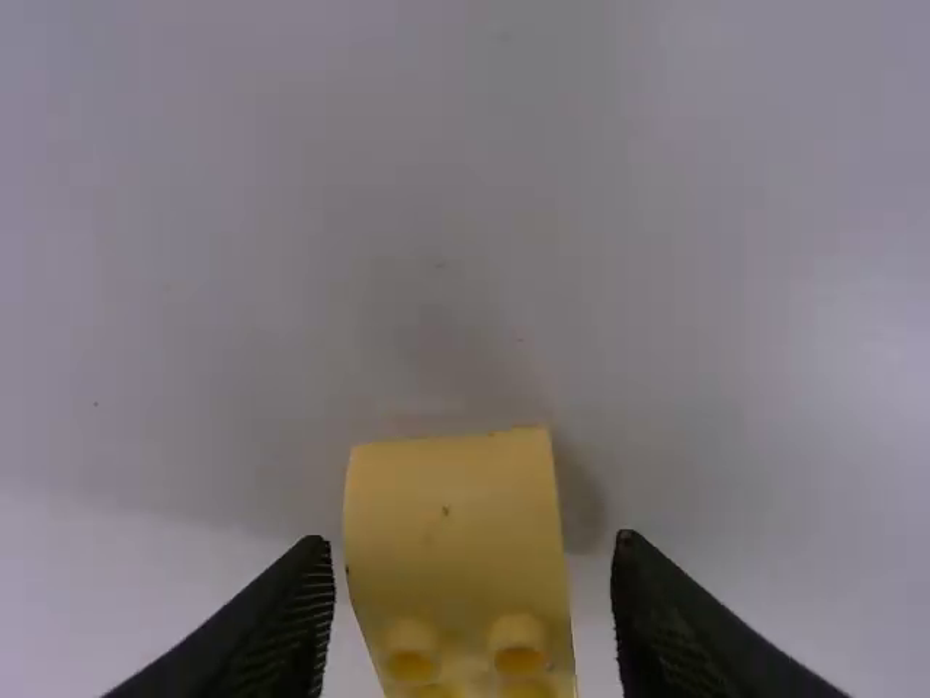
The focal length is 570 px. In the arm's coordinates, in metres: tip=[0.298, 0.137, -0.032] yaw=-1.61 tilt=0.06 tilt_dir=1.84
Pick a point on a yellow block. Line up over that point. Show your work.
Yellow block: at (457, 573)
Where the gripper would land: (470, 564)
Offset right in the picture ~ 0.000 m
Offset up in the picture ~ 0.012 m
Picture right, in the arm's axes = (cos(yaw), sin(yaw)) = (cos(-1.61), sin(-1.61)) = (-0.039, -0.999)
Picture up, in the arm's axes = (-sin(yaw), cos(yaw)) = (0.999, -0.039)
Move = offset right * picture right + offset up * picture up = 0.000 * (-0.039, -0.999) + 0.012 * (0.999, -0.039) = (0.012, 0.000) m
Goal = tip + move = (0.298, 0.137) + (0.012, 0.000) = (0.310, 0.137) m
Length of the move = sqrt(0.012**2 + 0.000**2) = 0.012 m
Already lined up (within 0.02 m)? 0.012 < 0.02, so yes
